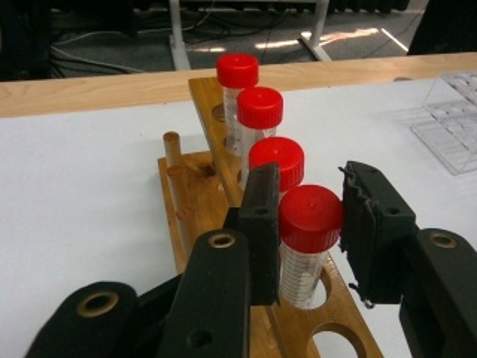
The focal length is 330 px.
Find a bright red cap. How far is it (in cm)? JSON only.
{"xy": [236, 64], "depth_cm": 15.8}
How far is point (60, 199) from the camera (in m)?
0.247
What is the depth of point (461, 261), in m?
0.064
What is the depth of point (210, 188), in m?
0.255
